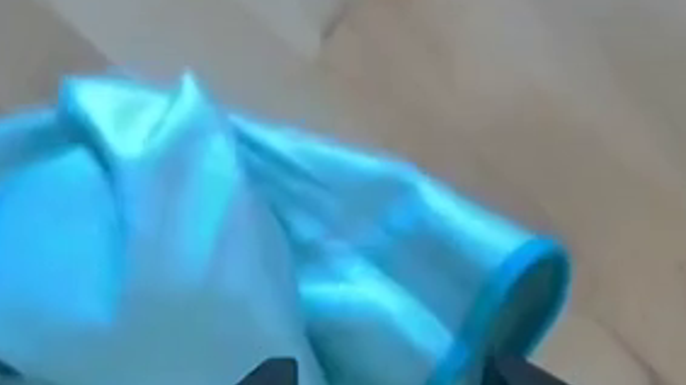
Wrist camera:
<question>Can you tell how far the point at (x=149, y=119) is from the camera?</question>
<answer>I'd say 9.3 inches.</answer>
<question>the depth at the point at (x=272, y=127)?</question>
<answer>About 10.6 inches.</answer>
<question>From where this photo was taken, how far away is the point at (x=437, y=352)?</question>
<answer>Somewhere near 9.4 inches.</answer>
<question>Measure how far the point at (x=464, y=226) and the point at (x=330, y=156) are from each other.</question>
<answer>Around 2.0 inches, point to point.</answer>
